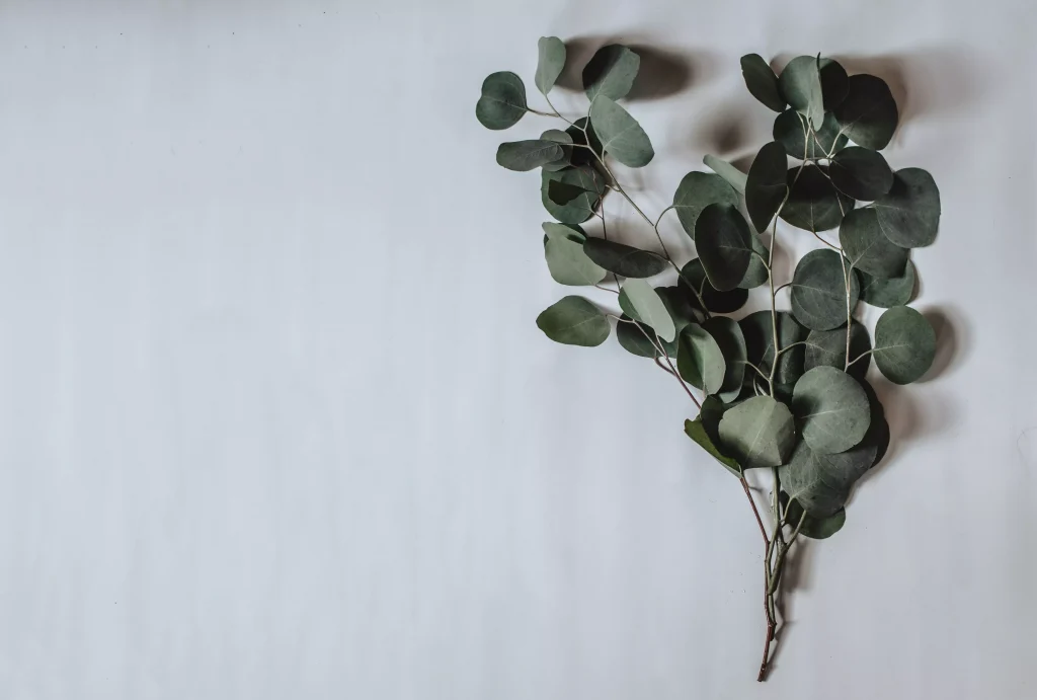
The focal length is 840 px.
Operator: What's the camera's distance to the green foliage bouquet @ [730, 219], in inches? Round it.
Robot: 22 in
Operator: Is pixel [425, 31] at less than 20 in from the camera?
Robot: no
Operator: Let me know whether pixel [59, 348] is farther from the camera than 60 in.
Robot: no
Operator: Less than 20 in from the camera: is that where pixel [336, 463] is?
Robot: no
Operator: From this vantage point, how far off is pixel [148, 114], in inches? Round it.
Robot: 25 in
